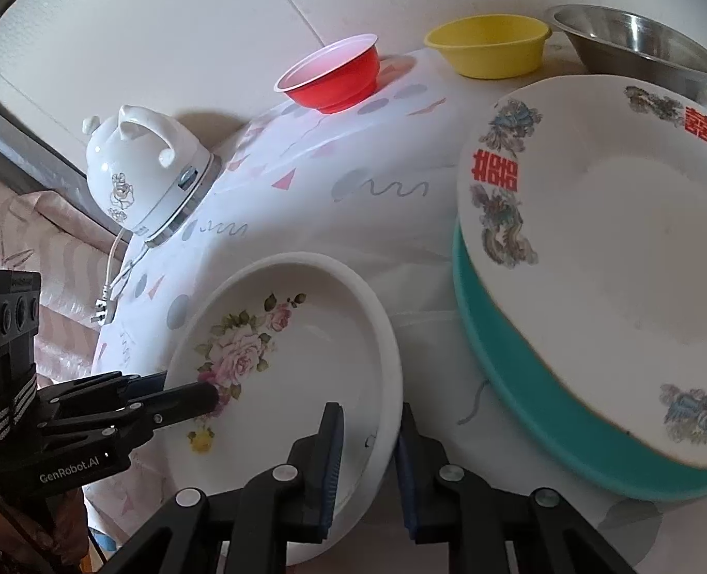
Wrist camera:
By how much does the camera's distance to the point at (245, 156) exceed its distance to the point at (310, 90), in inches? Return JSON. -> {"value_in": 3.2}
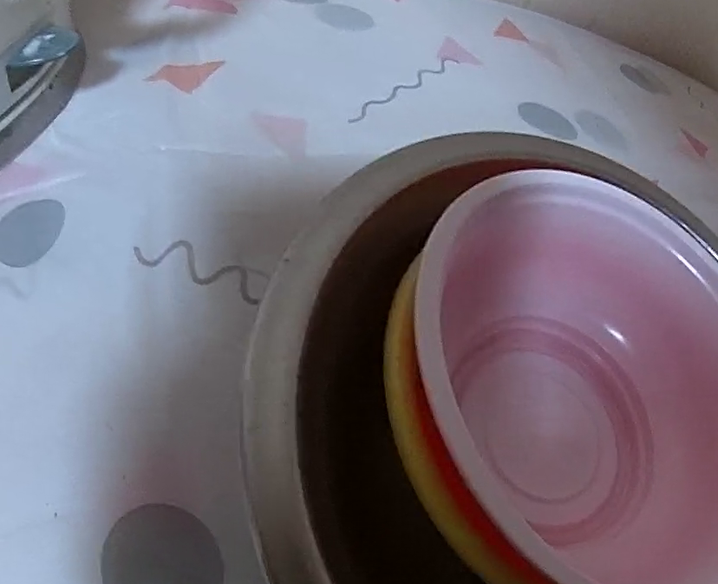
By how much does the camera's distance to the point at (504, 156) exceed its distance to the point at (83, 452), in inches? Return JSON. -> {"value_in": 0.9}
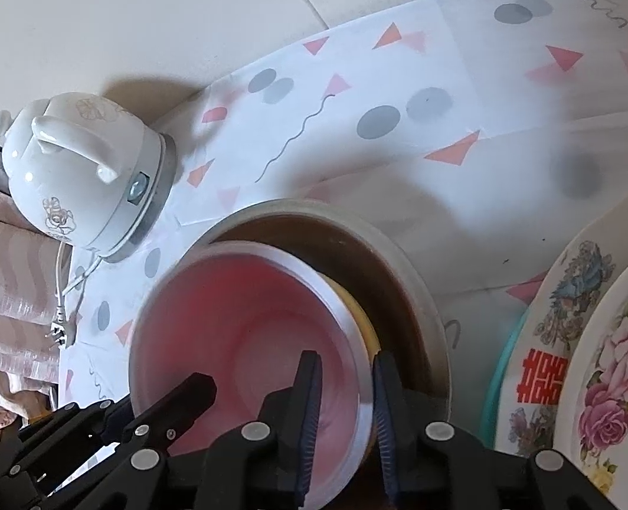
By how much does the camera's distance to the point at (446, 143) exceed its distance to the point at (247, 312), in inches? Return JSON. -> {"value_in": 1.1}
